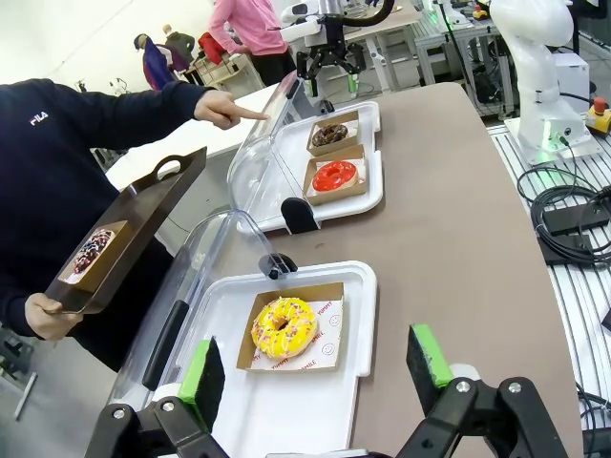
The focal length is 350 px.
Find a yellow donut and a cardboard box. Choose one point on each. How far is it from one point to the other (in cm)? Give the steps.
Yellow donut: pixel (284, 326), depth ≈ 47.3 cm
Cardboard box: pixel (321, 355), depth ≈ 43.4 cm
Difference across the image ≈ 5.7 cm
Depth difference = 47.3 - 43.4 = 3.9 cm
Total distance = sqrt(difference across the image^2 + depth difference^2) = sqrt(5.7^2 + 3.9^2) = 6.9 cm
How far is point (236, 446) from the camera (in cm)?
37.8
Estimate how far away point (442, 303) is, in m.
0.429
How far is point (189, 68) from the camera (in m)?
3.545
